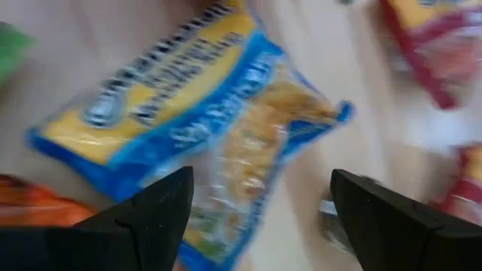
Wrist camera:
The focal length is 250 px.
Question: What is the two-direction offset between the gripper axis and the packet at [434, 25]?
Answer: right by 150 millimeters / up by 71 millimeters

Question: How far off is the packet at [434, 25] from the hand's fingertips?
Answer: roughly 209 millimeters

